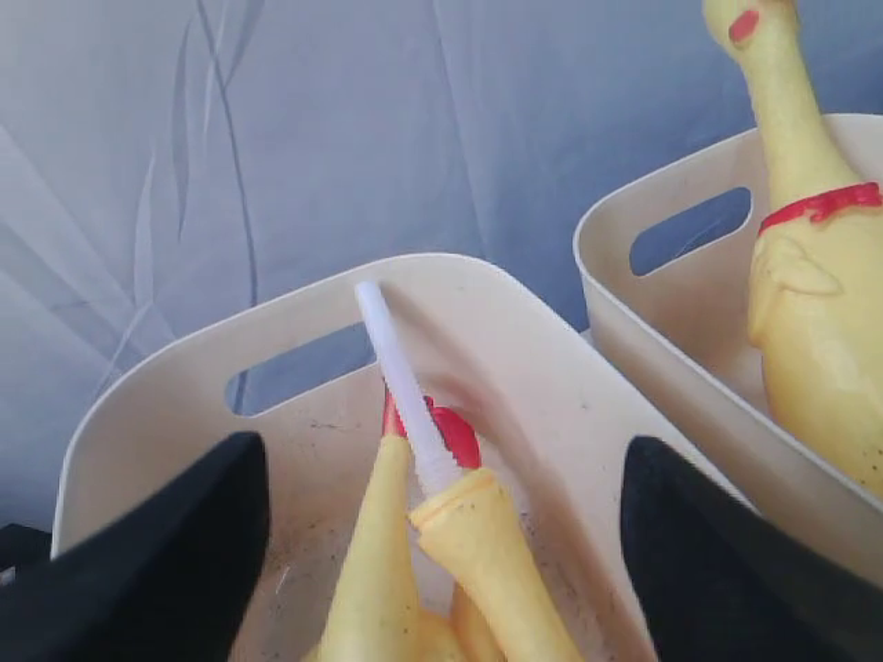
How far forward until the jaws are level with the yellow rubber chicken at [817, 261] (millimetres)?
171
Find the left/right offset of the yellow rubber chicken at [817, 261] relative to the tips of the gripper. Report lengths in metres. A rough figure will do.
right by 0.15
